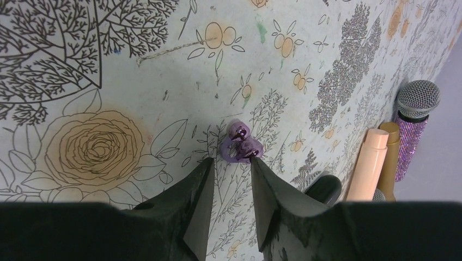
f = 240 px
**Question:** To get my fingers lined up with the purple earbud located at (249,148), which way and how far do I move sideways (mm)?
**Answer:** right 11 mm

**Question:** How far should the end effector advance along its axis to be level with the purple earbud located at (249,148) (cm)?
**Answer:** 0.9 cm

